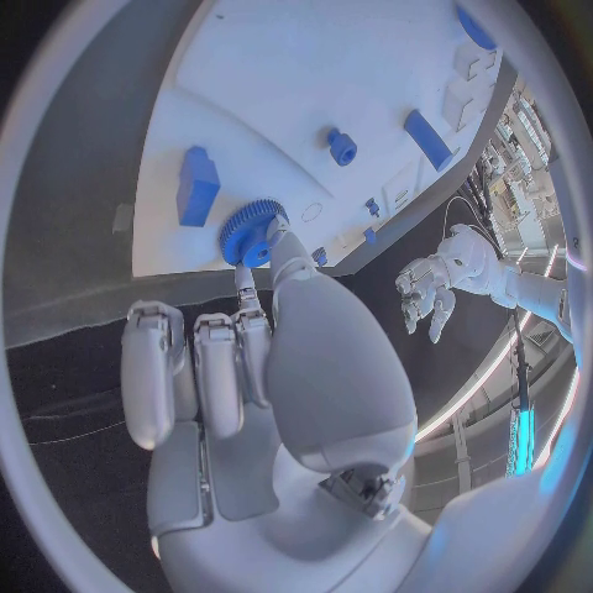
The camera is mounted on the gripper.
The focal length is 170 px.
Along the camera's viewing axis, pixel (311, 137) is 0.075 m out.
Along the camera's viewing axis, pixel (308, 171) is 0.096 m out.
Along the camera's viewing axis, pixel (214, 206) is 0.098 m out.
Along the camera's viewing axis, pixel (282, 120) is 0.060 m out.
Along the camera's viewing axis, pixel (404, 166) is 0.150 m out.
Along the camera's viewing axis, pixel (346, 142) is 0.071 m out.
